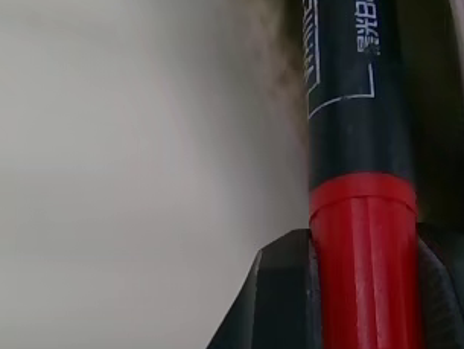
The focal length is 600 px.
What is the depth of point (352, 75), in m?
0.10
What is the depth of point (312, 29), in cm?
11.1
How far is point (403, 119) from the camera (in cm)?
10.3
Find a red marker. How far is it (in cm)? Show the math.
Pixel: (347, 80)
Opposite edges: (310, 133), (410, 128)
Span in pixels = sqrt((410 - 310)^2 + (133 - 128)^2) = 100 px
Real span: about 1.7 cm
Distance from the camera = focal length * real span / span in pixels = 600 * 1.7 / 100 = 10.2 cm
